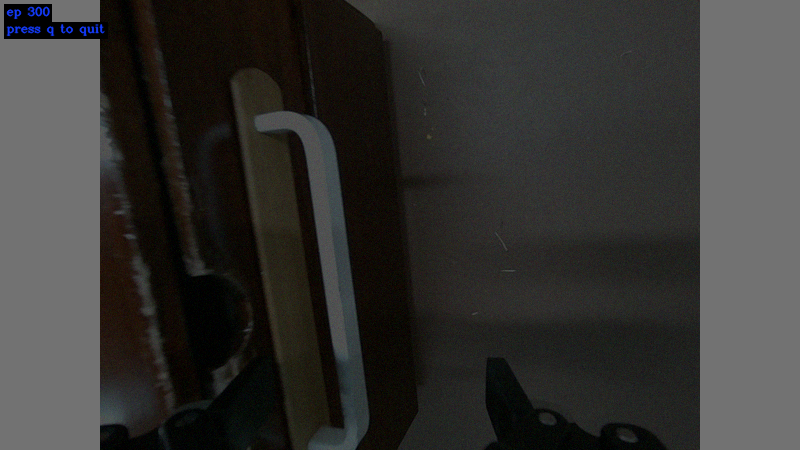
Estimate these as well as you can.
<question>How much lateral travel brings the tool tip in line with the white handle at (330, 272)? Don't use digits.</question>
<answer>Twenty-two millimetres left</answer>
